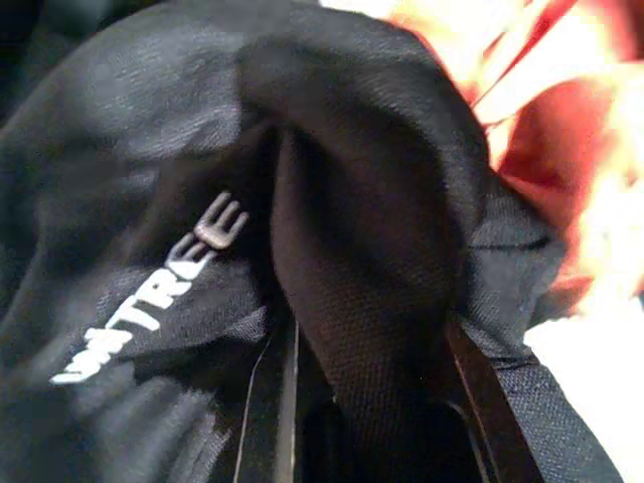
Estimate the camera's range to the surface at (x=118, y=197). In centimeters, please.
10.4 cm
